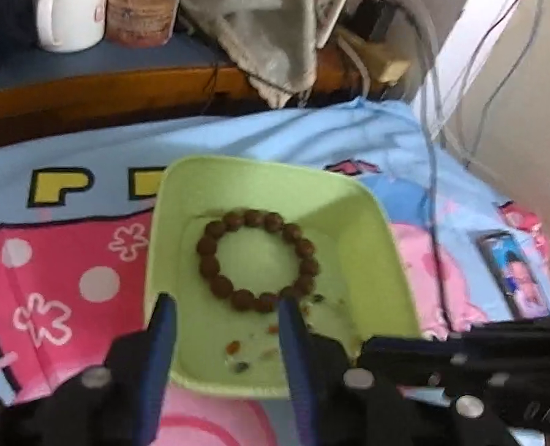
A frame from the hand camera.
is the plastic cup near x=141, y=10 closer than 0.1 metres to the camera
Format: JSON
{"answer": false}
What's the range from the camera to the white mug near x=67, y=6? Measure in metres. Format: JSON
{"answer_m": 0.276}
